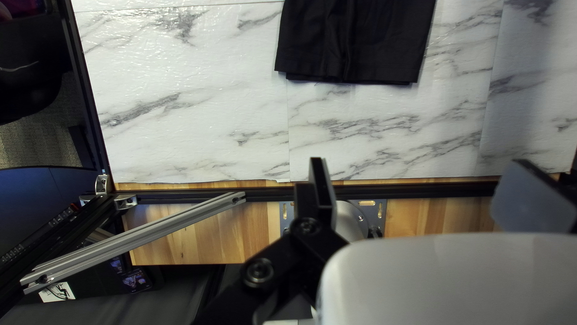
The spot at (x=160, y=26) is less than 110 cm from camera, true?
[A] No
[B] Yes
B
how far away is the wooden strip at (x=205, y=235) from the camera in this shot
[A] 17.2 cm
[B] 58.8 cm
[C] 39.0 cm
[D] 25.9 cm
B
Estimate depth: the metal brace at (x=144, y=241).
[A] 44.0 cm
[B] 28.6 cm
A
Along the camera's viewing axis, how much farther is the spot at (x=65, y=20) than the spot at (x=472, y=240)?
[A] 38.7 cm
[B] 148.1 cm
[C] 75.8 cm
A
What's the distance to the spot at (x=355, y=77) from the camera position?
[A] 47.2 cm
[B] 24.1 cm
A
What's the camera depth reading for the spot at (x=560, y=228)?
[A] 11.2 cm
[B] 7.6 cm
A
